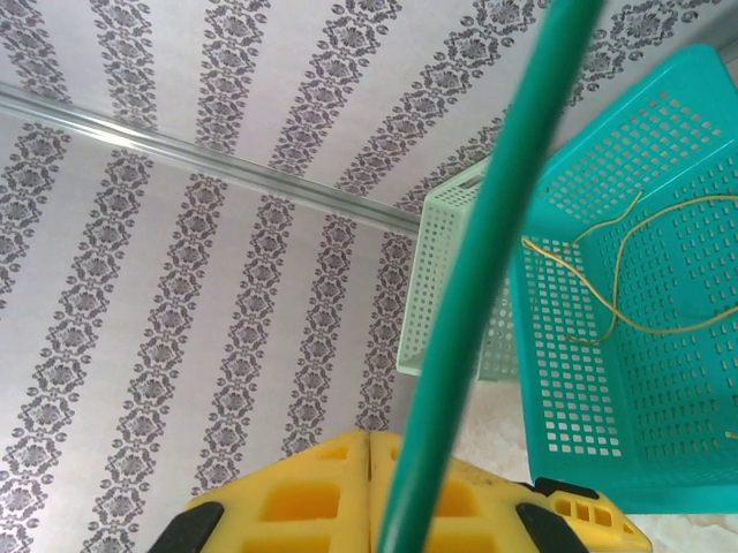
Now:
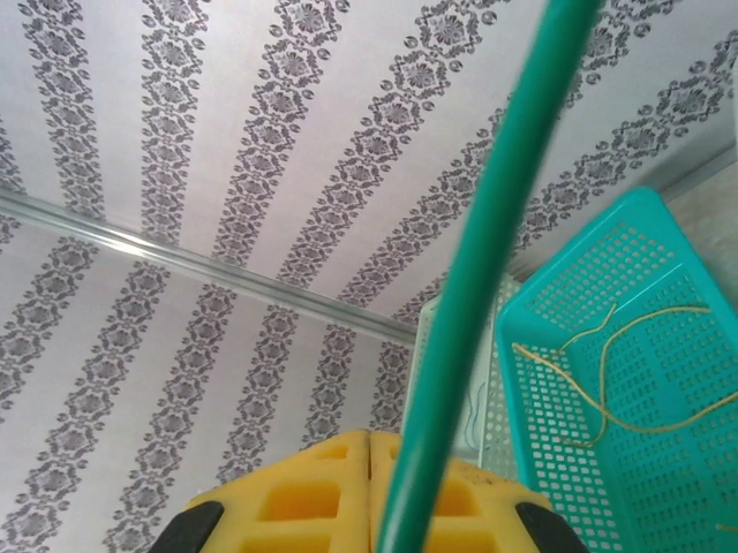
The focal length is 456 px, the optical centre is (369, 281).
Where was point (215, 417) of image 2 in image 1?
[214, 312]
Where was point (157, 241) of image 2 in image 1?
[133, 126]
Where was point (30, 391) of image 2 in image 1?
[21, 290]
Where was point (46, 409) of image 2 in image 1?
[40, 308]
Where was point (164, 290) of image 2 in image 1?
[148, 182]
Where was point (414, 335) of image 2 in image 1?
[417, 225]
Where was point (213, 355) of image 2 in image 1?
[207, 249]
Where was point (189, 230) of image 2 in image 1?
[166, 113]
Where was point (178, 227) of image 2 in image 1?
[153, 109]
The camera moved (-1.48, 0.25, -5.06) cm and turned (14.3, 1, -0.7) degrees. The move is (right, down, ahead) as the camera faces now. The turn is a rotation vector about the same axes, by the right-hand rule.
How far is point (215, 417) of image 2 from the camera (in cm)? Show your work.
Match in image 1: (214, 312)
Lens distortion: small
Corrected for the turn = (214, 312) rotated by (-14.3, -1, 0.7) degrees = (196, 429)
Parallax in x = 196 - 215 = -19 px
Pixels from centre = 196 - 369 = -173 px
Depth = (focal length * move right - pixels from centre * move ahead) / parallax = (456 * (-1.48) - (-173) * (-5.06)) / (-19) = (-674.88 - 875.38) / (-19) = -1550.26 / (-19) = 81.6 cm
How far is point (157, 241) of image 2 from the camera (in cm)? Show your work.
Match in image 1: (133, 126)
Lens distortion: small
Corrected for the turn = (133, 126) rotated by (-14.3, -1, 0.7) degrees = (136, 242)
Parallax in x = 136 - 157 = -21 px
Pixels from centre = 136 - 369 = -233 px
Depth = (focal length * move right - pixels from centre * move ahead) / parallax = (456 * (-1.48) - (-233) * (-5.06)) / (-21) = (-674.88 - 1178.98) / (-21) = -1853.86 / (-21) = 88.3 cm
